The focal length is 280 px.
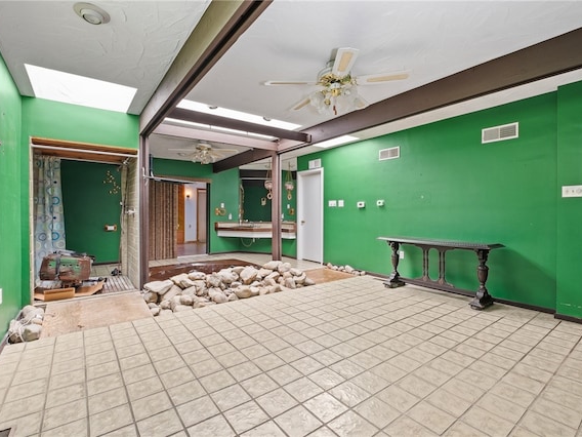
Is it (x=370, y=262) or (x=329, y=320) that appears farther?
(x=370, y=262)

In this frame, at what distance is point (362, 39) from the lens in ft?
8.03

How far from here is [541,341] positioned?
2.69 m

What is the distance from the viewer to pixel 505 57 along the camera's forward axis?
273 cm

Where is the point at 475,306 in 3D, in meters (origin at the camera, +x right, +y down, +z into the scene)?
(2.28, 1.09, 3.57)

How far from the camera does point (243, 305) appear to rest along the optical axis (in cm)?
369

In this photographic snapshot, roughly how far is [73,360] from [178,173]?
19.3 feet

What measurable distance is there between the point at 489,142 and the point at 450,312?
235cm

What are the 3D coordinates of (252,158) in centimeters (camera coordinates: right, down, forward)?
(-89, -136, 643)

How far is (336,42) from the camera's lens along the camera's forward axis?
97.4 inches

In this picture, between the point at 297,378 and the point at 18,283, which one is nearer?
the point at 297,378

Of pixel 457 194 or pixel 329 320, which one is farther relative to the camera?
pixel 457 194

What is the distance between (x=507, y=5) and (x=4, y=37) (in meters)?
3.87

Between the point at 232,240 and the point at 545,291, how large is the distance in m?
6.87

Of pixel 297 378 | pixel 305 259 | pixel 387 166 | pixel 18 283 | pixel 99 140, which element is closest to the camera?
pixel 297 378

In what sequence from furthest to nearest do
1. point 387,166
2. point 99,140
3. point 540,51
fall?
point 387,166
point 99,140
point 540,51

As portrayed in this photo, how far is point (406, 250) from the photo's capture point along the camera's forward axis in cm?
492

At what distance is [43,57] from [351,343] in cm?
382

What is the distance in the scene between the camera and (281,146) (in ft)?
18.3

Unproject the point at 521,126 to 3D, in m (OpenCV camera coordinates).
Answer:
(2.89, -1.16, 3.66)

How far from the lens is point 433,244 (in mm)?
4028

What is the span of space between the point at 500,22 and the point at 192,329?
3.81m

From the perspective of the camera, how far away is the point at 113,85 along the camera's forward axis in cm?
314
